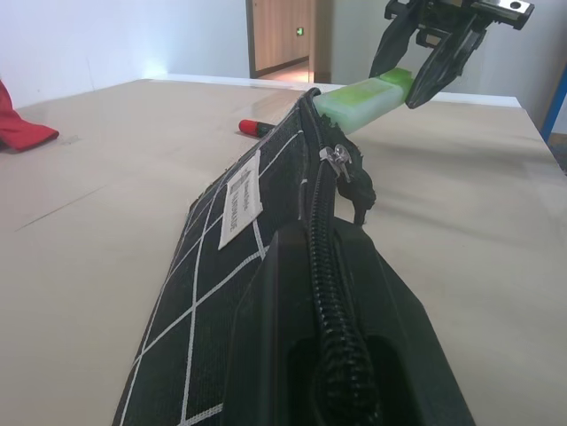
Locate the zipper and estimate the distance from the camera (millimetres). It may not be in the frame, in which case answer "missing".
=> (321, 231), 77 millimetres
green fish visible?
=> No.
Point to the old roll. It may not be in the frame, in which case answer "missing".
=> missing
Find the small white label. Give the pixel, then the depth in millimetres. It may not be in the frame, in which case answer "missing".
=> (241, 194), 168 millimetres
